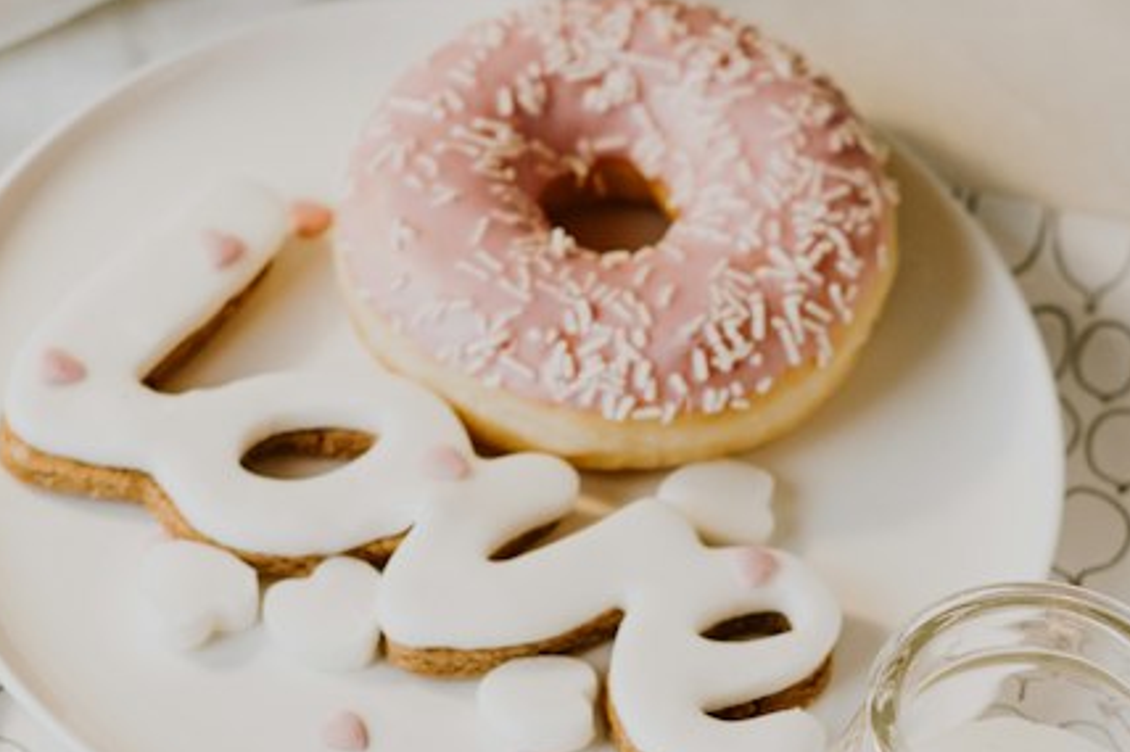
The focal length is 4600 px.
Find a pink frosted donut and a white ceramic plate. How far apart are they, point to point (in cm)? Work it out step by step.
Pink frosted donut: at (613, 170), depth: about 77.6 cm
White ceramic plate: at (265, 716), depth: about 73.1 cm
Difference in the image plane: about 10.9 cm
Depth difference = 77.6 - 73.1 = 4.5 cm
Distance = sqrt(difference in the image plane^2 + depth difference^2) = sqrt(10.9^2 + 4.5^2) = 11.8 cm
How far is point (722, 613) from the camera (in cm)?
73.6
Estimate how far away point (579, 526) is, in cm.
75.5
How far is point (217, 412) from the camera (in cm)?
74.4
